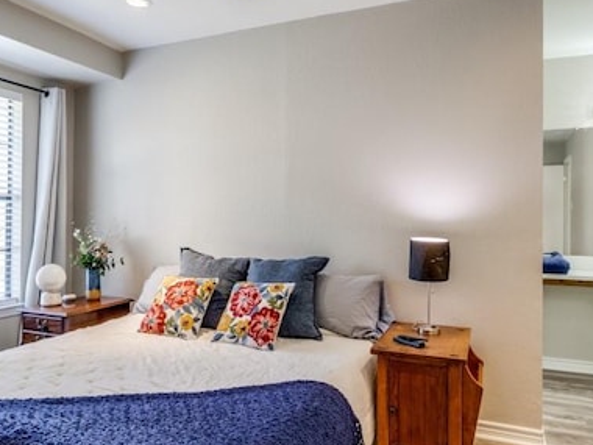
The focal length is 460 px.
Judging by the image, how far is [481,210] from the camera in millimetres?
2908

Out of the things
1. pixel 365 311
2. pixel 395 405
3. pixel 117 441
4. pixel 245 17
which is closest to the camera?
pixel 117 441

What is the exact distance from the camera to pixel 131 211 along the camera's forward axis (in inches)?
156

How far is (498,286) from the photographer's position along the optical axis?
2.86m

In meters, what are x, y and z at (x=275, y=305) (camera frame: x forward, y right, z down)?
(2.65, -0.12, 0.47)

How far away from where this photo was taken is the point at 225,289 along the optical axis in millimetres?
2982

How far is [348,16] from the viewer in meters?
3.24

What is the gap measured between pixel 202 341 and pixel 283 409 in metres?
1.09

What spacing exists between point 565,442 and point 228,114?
3154 mm

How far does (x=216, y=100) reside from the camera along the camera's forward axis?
12.0 ft

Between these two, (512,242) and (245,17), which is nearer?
(512,242)

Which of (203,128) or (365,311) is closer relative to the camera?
(365,311)

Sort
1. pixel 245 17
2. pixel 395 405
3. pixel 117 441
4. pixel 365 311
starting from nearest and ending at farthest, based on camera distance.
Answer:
pixel 117 441
pixel 395 405
pixel 365 311
pixel 245 17

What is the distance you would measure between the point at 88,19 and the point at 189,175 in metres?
1.33

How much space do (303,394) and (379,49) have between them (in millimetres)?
2335

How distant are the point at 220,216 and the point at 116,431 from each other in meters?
2.29

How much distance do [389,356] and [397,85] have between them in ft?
5.82

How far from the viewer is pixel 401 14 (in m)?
3.10

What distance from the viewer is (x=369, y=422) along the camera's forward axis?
7.85 feet

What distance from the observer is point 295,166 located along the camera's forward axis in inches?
133

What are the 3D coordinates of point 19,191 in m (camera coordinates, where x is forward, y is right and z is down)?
(3.78, -2.28, -0.26)

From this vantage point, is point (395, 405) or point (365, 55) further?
point (365, 55)

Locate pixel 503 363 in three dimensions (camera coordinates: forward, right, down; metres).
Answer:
(2.85, 1.26, 0.86)
